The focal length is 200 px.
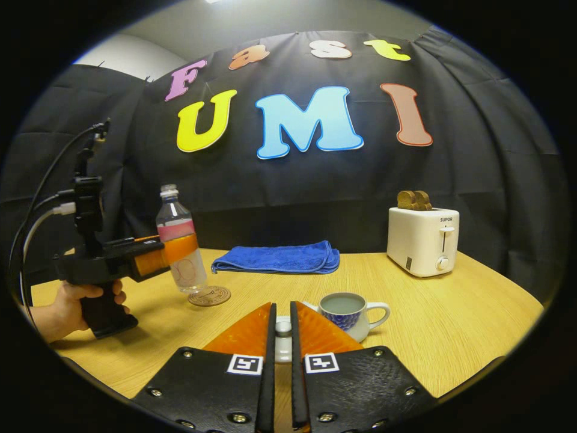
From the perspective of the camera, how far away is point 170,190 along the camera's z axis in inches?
10.01

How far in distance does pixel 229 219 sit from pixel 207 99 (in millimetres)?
593

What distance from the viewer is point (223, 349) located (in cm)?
7.2

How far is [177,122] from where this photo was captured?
0.65 metres

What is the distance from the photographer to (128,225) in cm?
68.1

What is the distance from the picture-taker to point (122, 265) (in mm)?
147

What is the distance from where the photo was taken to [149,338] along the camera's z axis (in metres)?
0.17

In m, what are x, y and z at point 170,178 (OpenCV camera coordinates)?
(-0.486, -0.181, 0.680)

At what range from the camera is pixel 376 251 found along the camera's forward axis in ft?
1.84

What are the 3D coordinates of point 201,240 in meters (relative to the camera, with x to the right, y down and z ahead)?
(-0.343, 0.108, 0.702)

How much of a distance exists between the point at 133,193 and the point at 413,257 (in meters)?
1.07

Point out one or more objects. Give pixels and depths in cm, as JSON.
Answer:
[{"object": "lid", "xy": [283, 328], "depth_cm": 10.1}]

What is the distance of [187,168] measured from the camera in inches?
26.07

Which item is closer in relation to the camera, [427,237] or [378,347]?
[378,347]

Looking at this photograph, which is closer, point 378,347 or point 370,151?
point 378,347

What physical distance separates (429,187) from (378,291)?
1.440ft

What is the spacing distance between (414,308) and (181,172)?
85.6 cm
